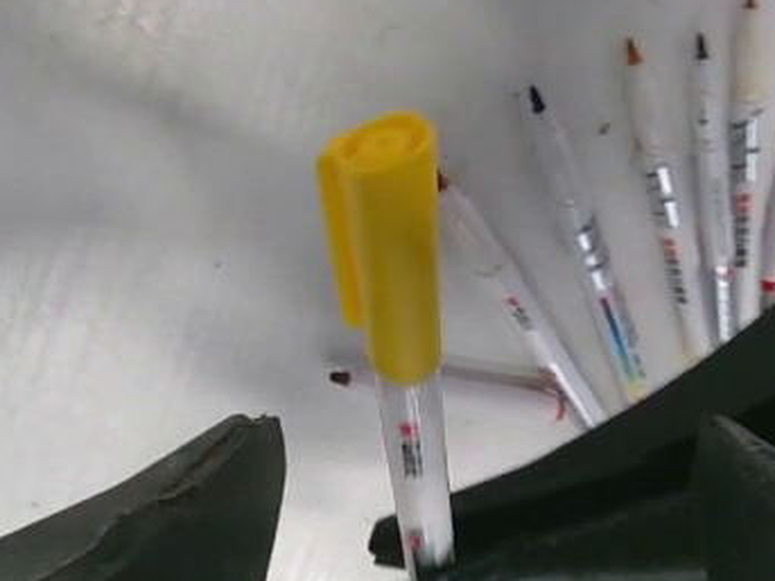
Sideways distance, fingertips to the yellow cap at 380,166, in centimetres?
Left: 1.2 cm.
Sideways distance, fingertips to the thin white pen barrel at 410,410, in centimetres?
Left: 1.1 cm.
